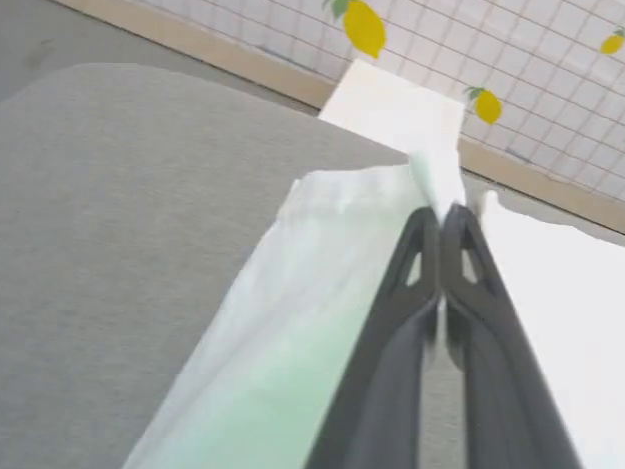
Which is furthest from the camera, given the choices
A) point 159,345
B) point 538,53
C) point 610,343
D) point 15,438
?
point 538,53

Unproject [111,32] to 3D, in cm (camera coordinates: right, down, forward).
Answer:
(-38.9, -39.9, 102.9)

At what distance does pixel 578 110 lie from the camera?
804 mm

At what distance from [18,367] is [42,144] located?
0.508ft

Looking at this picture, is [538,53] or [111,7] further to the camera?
[111,7]

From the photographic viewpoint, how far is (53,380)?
0.823 ft

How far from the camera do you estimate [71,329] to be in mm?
267

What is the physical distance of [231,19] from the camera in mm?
925

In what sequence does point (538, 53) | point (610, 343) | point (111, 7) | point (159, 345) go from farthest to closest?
point (111, 7) > point (538, 53) > point (610, 343) > point (159, 345)

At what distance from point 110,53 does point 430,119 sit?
612mm

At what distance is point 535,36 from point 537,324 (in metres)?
0.624

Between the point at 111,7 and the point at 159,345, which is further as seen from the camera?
the point at 111,7

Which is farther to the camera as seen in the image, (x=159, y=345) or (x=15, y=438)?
(x=159, y=345)

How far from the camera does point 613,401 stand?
27.7 cm

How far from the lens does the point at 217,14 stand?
927 millimetres

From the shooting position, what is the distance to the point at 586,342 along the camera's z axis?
30.3 centimetres

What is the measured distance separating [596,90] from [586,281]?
23.07 inches

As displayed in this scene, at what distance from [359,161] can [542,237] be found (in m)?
0.157

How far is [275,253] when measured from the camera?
30.3 centimetres

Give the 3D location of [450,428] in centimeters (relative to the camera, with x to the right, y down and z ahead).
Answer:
(7.1, 10.0, 25.5)

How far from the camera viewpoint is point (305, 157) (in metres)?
0.381

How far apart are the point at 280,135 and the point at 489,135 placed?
2.080 ft

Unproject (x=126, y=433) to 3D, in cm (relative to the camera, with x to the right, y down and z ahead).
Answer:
(-7.8, 8.5, 24.0)
